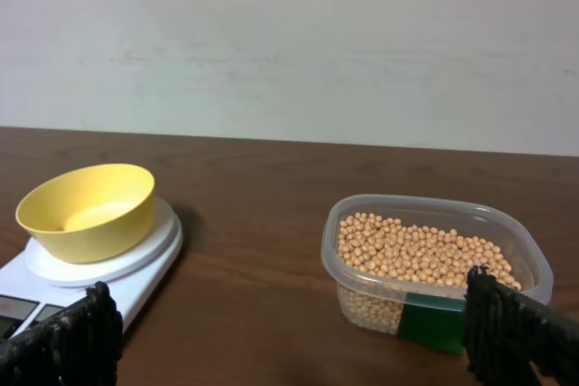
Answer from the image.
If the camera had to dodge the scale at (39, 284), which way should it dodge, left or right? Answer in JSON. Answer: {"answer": "right"}
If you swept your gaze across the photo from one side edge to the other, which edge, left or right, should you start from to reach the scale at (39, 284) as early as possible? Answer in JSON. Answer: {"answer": "left"}
